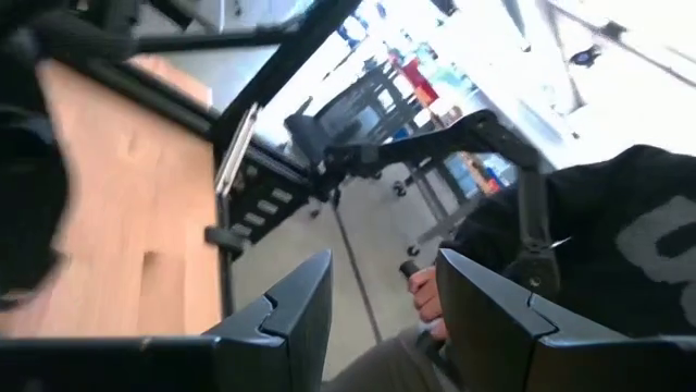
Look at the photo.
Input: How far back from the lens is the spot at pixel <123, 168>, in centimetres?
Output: The depth is 42.6 centimetres.
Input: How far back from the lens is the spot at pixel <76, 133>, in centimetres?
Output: The depth is 40.5 centimetres.
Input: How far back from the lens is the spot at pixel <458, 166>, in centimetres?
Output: The depth is 379.7 centimetres.
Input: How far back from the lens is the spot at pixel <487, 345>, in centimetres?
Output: The depth is 7.5 centimetres.
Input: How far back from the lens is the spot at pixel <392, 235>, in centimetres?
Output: The depth is 362.3 centimetres.
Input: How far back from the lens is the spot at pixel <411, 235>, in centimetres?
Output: The depth is 367.8 centimetres.
